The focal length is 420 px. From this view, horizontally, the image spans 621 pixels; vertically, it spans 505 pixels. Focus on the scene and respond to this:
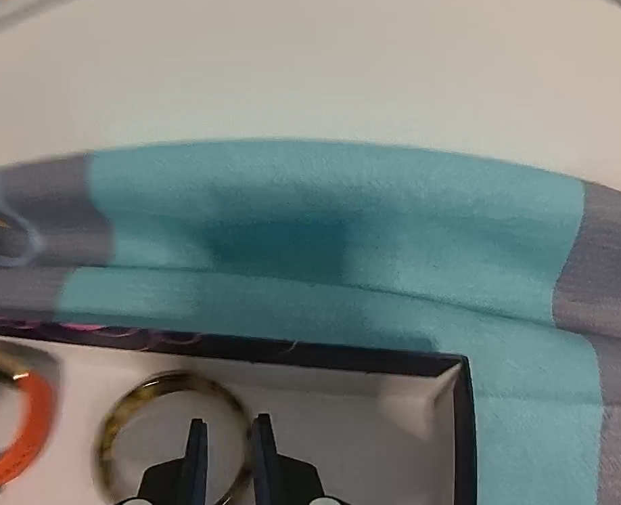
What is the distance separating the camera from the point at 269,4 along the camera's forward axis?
0.501 ft

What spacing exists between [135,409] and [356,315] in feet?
0.323

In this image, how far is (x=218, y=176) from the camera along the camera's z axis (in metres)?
0.197

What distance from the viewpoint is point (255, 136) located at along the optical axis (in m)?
0.199

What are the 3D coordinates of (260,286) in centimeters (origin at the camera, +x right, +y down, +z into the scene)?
(-2.3, 1.5, 18.7)

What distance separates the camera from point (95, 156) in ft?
0.677

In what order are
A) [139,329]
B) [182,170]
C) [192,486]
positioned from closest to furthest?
[192,486] < [139,329] < [182,170]

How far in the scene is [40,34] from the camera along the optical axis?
16.1cm

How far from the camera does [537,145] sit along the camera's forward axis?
174 mm

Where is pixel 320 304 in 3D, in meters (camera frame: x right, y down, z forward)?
(0.004, 0.022, 0.178)

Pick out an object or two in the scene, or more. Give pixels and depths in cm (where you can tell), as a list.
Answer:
- box [461,436]: 11.5 cm
- bangle [116,423]

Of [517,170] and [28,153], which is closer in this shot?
[517,170]

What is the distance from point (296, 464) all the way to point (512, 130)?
16.9 cm

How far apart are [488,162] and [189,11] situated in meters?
0.148

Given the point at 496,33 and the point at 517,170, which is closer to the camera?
the point at 496,33

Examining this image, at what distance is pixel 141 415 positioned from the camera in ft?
0.469

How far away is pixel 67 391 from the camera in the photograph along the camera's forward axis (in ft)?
0.484

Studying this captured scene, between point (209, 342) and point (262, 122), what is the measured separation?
11.1 centimetres
